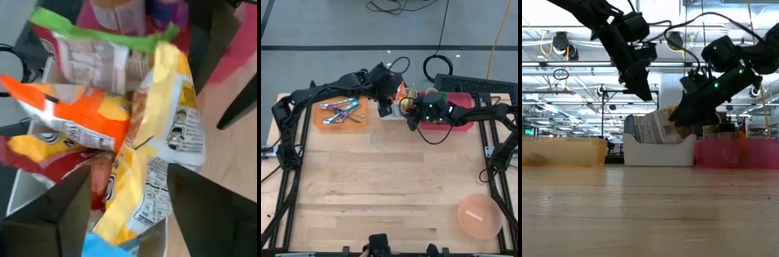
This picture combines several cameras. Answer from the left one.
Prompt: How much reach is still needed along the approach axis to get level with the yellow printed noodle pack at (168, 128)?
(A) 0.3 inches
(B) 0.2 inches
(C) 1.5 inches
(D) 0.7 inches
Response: D

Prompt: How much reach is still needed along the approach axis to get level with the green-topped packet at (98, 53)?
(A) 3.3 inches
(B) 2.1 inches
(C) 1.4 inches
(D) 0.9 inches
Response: A

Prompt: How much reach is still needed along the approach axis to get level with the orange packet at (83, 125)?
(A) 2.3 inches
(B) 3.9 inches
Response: A

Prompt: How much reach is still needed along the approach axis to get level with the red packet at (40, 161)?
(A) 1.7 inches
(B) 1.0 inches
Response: A

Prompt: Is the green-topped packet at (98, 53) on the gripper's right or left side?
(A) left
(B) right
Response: A

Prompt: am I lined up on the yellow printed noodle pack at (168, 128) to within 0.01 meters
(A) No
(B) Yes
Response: A

